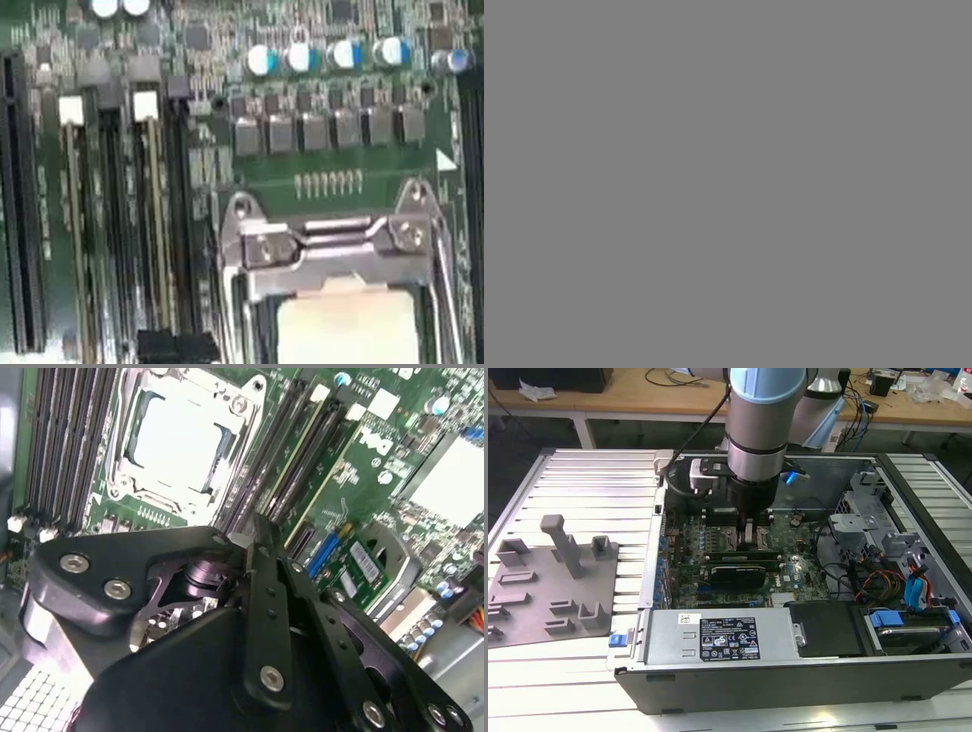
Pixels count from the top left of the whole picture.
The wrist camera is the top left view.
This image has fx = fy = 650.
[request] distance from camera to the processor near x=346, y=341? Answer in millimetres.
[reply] Approx. 213 millimetres.
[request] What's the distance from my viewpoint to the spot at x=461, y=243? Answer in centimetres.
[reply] Approx. 22.5 centimetres.
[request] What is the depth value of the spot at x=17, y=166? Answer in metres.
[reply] Approx. 0.191 metres.
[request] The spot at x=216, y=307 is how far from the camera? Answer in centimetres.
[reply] Approx. 20.9 centimetres.
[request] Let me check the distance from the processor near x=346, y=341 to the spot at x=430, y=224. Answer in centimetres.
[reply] Approx. 4.5 centimetres.
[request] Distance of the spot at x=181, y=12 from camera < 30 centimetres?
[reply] Yep.
